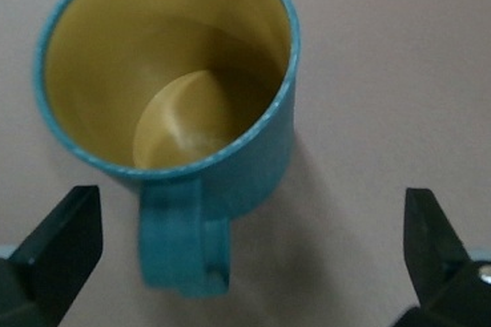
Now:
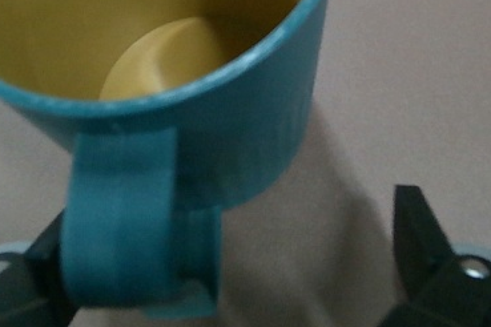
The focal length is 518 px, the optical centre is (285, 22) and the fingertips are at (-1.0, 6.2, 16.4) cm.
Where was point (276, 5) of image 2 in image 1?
[261, 63]
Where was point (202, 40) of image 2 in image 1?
[208, 89]
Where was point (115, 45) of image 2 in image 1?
[144, 97]
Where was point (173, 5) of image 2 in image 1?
[186, 63]
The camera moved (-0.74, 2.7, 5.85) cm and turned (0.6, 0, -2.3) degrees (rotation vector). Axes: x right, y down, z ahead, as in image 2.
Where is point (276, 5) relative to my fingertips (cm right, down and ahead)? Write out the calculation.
Match in image 1: (261, 63)
Lens distortion: small
Without the rotation = (261, 63) rotated by (-0.6, 0, 2.3) degrees = (259, 67)
Shift in y = 67 - 5 = 62 px
Pixels from centre = 67 - 22 = 45 px
Depth = (focal length · move down - pixels from centre · move ahead) / shift = (518 · 2.7 - 45 · 5.85) / 62 = (1398.6 - 263.25) / 62 = 1135.35 / 62 = 18.3 cm
Right of the camera = (x - centre x) · depth / focal length = (276 - 285) · 18.3 / 518 = -0.3 cm
Down from the camera = (y - centre y) · depth / focal length = (5 - 22) · 18.3 / 518 = -0.6 cm
From the fingertips = (right, down, depth) - fingertips = (-0.3, -0.6, 18.3) - (-1.0, 6.2, 16.4) = (0.7, -6.8, 1.9) cm
Between the fingers? no
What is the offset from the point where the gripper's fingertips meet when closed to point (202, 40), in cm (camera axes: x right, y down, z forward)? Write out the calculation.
Match in image 1: (208, 89)
Lens distortion: small
Without the rotation = (208, 89) rotated by (-0.6, 0, 2.3) degrees = (205, 91)
Shift in y = 91 - 40 = 51 px
Pixels from centre = 91 - 22 = 69 px
Depth = (focal length · move down - pixels from centre · move ahead) / shift = (518 · 2.7 - 69 · 5.85) / 51 = (1398.6 - 403.65) / 51 = 994.95 / 51 = 19.5 cm
Right of the camera = (x - centre x) · depth / focal length = (202 - 285) · 19.5 / 518 = -3.1 cm
Down from the camera = (y - centre y) · depth / focal length = (40 - 22) · 19.5 / 518 = 0.7 cm
From the fingertips = (right, down, depth) - fingertips = (-3.1, 0.7, 19.5) - (-1.0, 6.2, 16.4) = (-2.1, -5.5, 3.1) cm
Between the fingers? no
